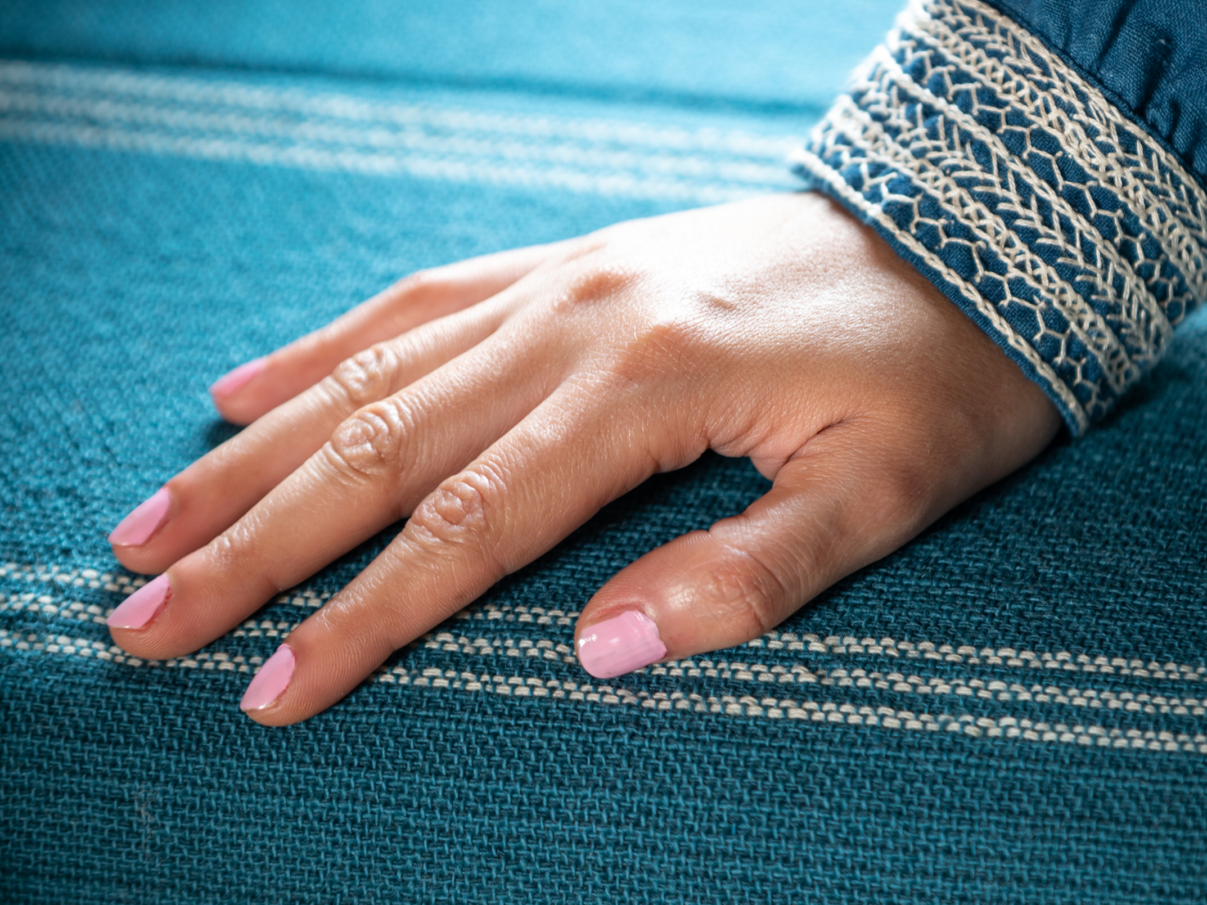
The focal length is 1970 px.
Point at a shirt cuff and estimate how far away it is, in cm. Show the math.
Pixel: (1025, 197)
Opposite edges: (873, 56), (1169, 333)
Span in the image = sqrt((1169 - 873)^2 + (333 - 56)^2) = 405 px
Real span: about 7.5 cm
Distance from the camera = focal length * real span / span in the image = 1970 * 7.5 / 405 = 36.5 cm
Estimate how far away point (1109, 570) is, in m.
0.362
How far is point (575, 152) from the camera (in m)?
0.442
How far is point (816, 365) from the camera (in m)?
0.358
